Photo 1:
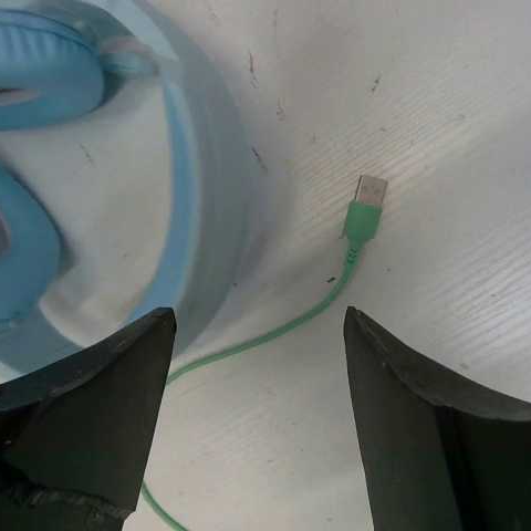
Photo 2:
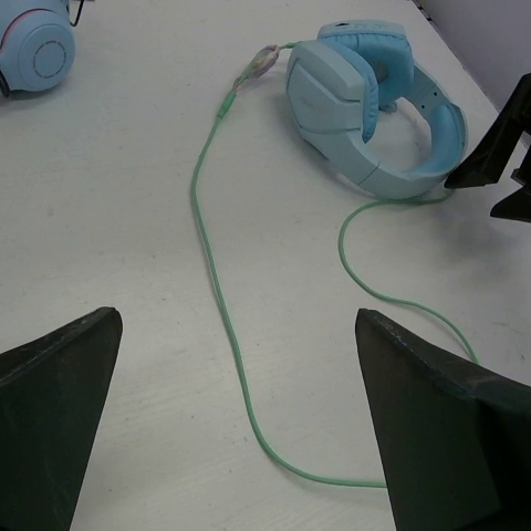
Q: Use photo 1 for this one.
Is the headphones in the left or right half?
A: left
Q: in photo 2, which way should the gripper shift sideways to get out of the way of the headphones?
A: left
